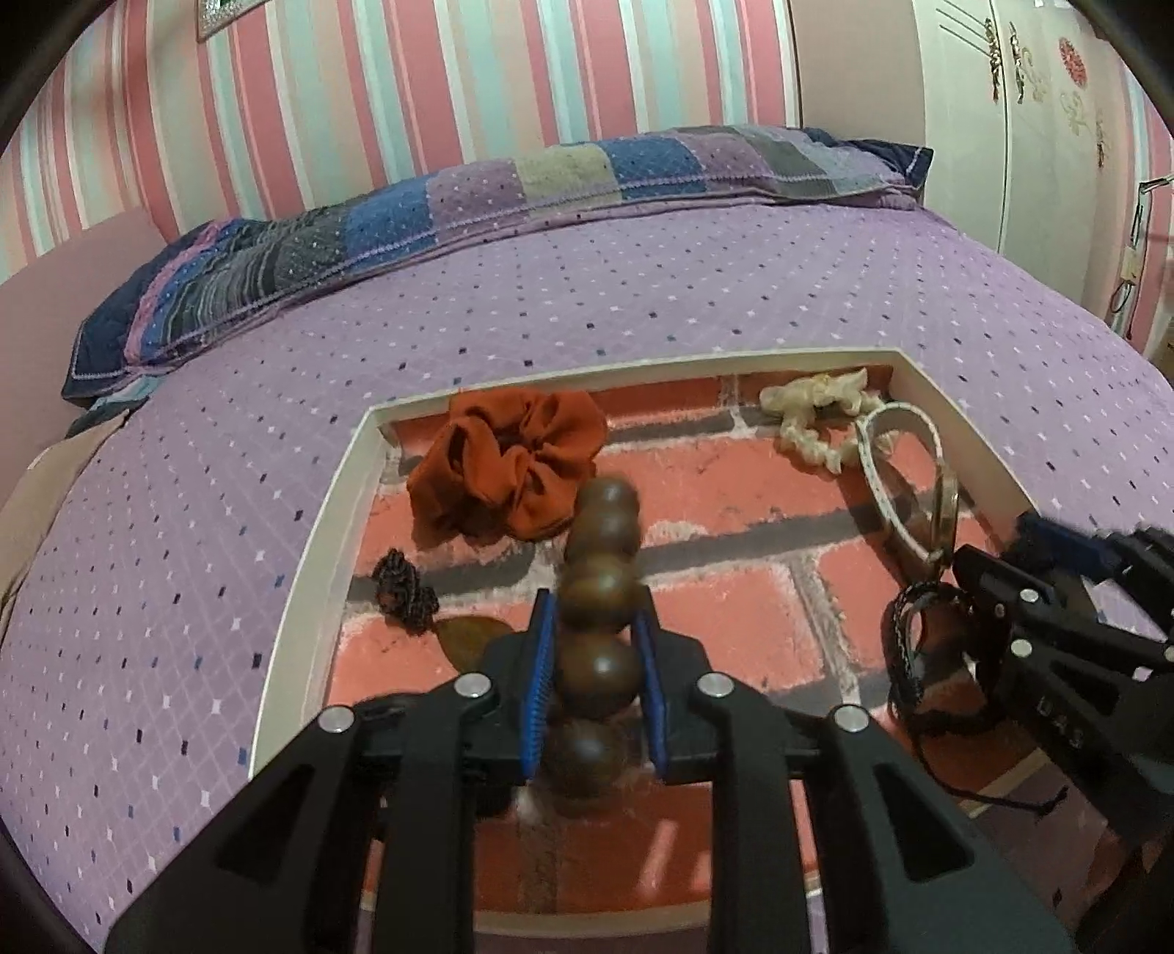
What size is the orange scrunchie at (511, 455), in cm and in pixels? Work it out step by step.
Real size ≈ 7.4 cm
Edge pixels: (424, 455), (593, 468)
Apparent size = √((593 − 424)² + (468 − 455)²) = 169 px
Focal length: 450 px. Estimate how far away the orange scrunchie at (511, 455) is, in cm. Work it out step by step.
Depth = focal length × real size / apparent size = 450 × 7.4 / 169 = 19.7 cm
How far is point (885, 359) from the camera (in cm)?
23.5
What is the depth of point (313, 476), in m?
0.264
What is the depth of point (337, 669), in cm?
16.1
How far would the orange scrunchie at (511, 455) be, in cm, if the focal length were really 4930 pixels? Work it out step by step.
Depth = focal length × real size / apparent size = 4930 × 7.4 / 169 = 215.9 cm
